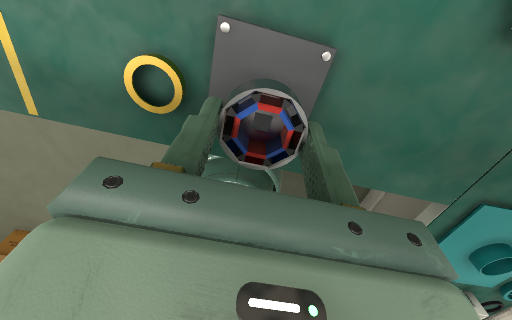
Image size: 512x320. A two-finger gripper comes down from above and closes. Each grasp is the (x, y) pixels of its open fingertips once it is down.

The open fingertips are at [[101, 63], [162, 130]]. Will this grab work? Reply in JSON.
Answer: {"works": false, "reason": "slips"}

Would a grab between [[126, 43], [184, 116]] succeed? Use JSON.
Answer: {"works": true}

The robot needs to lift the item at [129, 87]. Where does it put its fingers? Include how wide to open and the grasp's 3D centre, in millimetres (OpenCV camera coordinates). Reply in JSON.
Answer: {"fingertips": [[128, 47], [182, 115]], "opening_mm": 80, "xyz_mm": [-104, -80, 226]}

